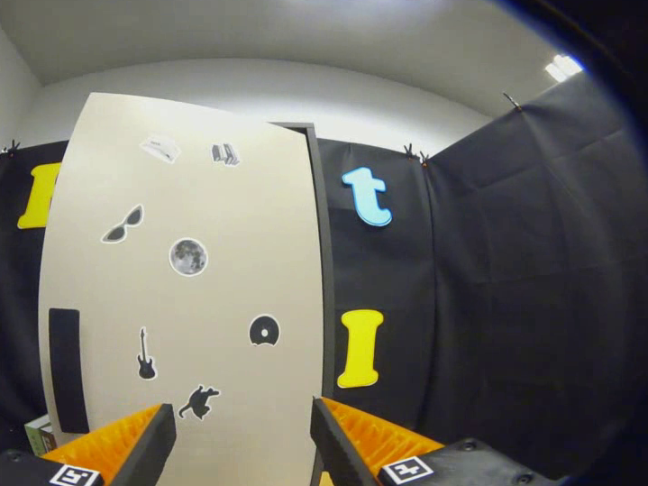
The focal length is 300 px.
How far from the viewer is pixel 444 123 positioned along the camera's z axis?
1394 millimetres

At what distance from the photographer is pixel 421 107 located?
1388 mm

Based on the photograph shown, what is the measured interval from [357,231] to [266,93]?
2.732 ft

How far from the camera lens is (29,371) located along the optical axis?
45.7cm

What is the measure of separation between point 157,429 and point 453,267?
0.957 metres

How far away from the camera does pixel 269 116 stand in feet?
3.605

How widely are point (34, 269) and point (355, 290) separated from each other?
1.051 meters

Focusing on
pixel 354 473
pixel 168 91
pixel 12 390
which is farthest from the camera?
pixel 168 91

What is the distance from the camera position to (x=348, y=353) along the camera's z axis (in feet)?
2.560

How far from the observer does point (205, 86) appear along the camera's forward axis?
109.5 centimetres

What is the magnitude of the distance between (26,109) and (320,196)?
5.058 feet

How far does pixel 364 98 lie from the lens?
127.8cm

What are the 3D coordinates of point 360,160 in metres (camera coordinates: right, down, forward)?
(0.150, -0.341, 1.029)

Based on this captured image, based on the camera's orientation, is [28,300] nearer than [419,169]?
Yes

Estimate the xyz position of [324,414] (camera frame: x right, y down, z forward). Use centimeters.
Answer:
(0.6, 8.8, 11.4)

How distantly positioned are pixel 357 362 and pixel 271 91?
4.177 ft

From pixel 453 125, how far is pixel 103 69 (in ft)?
6.378

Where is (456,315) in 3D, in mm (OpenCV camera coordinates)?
(443, 237, 845)

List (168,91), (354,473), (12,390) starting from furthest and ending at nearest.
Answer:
(168,91) > (12,390) > (354,473)

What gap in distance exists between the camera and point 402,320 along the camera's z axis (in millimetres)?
857

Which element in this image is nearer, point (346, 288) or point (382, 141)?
point (346, 288)

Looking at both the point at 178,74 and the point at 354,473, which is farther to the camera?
the point at 178,74

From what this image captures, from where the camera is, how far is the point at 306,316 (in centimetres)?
33.1
